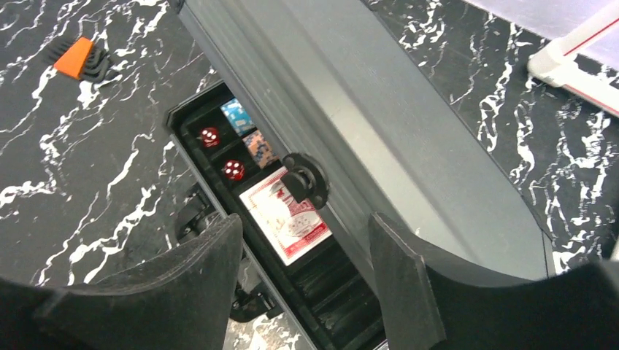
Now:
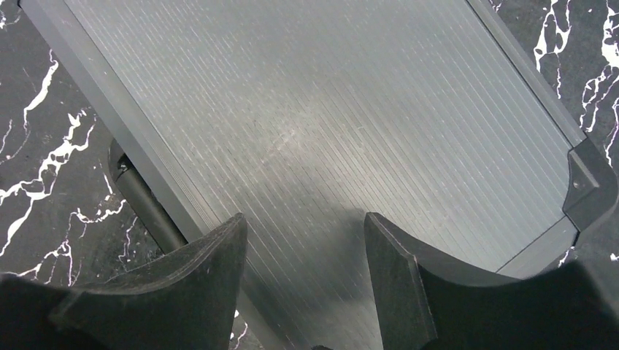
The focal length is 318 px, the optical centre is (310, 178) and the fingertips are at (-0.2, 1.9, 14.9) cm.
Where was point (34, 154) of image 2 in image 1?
[113, 218]
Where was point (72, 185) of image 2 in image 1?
[139, 246]
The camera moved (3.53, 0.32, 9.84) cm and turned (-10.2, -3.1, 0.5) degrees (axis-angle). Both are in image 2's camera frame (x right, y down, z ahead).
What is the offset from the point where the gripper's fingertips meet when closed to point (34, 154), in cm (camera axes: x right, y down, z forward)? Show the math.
Same point in image 1: (113, 218)
Lens distortion: small
Corrected for the turn = (113, 218) rotated by (10.2, 3.1, -0.5) degrees = (137, 162)
Parallax in x = 137 - 34 = 103 px
Pixels from centre = 137 - 310 = -173 px
Depth = (focal length × move right - pixels from centre × move ahead) / parallax = (318 × 3.53 - (-173) × 9.84) / 103 = (1122.54 - (-1702.32)) / 103 = 2824.86 / 103 = 27.4 cm
Right of the camera ≈ -24.1 cm
Down from the camera ≈ -2.1 cm
From the fingertips = (right, down, depth) - fingertips = (-24.1, -2.1, 27.4) - (-0.2, 1.9, 14.9) = (-23.9, -4.0, 12.5) cm
Would the fingertips close on that exact spot? no
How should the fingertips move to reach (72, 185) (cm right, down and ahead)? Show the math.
Same point in image 1: (139, 246)
Lens distortion: small
Corrected for the turn = (139, 246) rotated by (10.2, 3.1, -0.5) degrees = (164, 189)
Parallax in x = 164 - 72 = 92 px
Pixels from centre = 164 - 310 = -146 px
Depth = (focal length × move right - pixels from centre × move ahead) / parallax = (318 × 3.53 - (-146) × 9.84) / 92 = (1122.54 - (-1436.64)) / 92 = 2559.18 / 92 = 27.8 cm
Right of the camera ≈ -21.1 cm
Down from the camera ≈ 0.6 cm
From the fingertips = (right, down, depth) - fingertips = (-21.1, 0.6, 27.8) - (-0.2, 1.9, 14.9) = (-20.9, -1.3, 12.9) cm
Would the fingertips close on that exact spot? no
